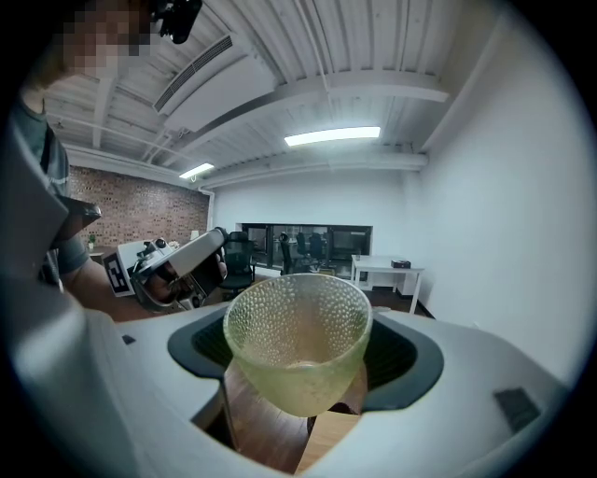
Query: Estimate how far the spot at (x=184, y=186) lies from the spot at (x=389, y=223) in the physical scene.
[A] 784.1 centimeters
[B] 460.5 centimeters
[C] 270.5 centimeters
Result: B
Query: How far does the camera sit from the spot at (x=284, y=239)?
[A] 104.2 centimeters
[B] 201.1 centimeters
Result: B
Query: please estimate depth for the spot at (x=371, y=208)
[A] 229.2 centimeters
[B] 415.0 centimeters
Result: A
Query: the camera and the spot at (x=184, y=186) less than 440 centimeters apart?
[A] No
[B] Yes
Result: B
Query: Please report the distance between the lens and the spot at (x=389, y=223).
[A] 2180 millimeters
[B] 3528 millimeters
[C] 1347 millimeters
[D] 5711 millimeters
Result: A
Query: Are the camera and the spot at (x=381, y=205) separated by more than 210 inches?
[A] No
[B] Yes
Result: A
